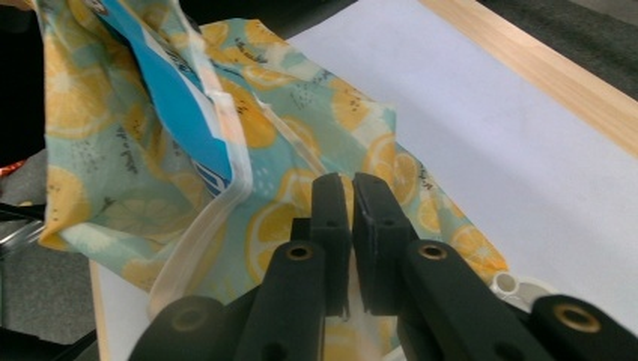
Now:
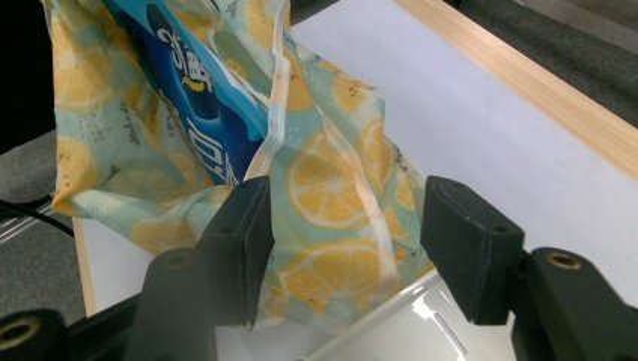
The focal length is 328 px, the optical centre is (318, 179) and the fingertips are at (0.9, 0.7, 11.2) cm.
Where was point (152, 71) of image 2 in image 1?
[150, 93]
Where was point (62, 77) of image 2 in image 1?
[54, 101]
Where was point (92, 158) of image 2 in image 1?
[84, 191]
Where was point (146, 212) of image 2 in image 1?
[136, 252]
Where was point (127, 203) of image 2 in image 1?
[117, 240]
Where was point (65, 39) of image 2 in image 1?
[59, 60]
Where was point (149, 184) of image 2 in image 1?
[150, 212]
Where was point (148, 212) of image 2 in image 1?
[138, 252]
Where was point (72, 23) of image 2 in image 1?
[69, 42]
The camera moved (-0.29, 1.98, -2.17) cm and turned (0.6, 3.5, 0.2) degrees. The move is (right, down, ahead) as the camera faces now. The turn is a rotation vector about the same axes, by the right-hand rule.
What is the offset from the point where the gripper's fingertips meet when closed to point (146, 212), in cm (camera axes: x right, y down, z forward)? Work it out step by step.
In image 1: (136, 252)
Lens distortion: small
Without the rotation = (136, 252) rotated by (-0.6, -3.5, -0.2) degrees = (109, 259)
Parallax in y = 259 - 212 = 47 px
Pixels from centre = 259 - 179 = 80 px
Depth = (focal length · move down - pixels from centre · move ahead) / parallax = (328 · 1.98 - 80 · (-2.17)) / 47 = (649.44 - (-173.6)) / 47 = 823.04 / 47 = 17.5 cm
Right of the camera = (x - centre x) · depth / focal length = (146 - 318) · 17.5 / 328 = -9.2 cm
Down from the camera = (y - centre y) · depth / focal length = (212 - 179) · 17.5 / 328 = 1.8 cm
Offset = (right, down, depth) - fingertips = (-9.2, 1.8, 17.5) - (0.9, 0.7, 11.2) = (-10.1, 1.1, 6.3) cm
Is that point where the fingertips would close? no
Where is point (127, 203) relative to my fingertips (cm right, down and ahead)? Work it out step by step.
In image 1: (117, 240)
Lens distortion: small
Without the rotation = (117, 240) rotated by (-0.6, -3.5, -0.2) degrees = (88, 247)
Parallax in y = 247 - 203 = 44 px
Pixels from centre = 247 - 179 = 68 px
Depth = (focal length · move down - pixels from centre · move ahead) / parallax = (328 · 1.98 - 68 · (-2.17)) / 44 = (649.44 - (-147.56)) / 44 = 797 / 44 = 18.1 cm
Right of the camera = (x - centre x) · depth / focal length = (127 - 318) · 18.1 / 328 = -10.5 cm
Down from the camera = (y - centre y) · depth / focal length = (203 - 179) · 18.1 / 328 = 1.3 cm
Offset = (right, down, depth) - fingertips = (-10.5, 1.3, 18.1) - (0.9, 0.7, 11.2) = (-11.4, 0.6, 6.9) cm
Is that point where the fingertips would close? no
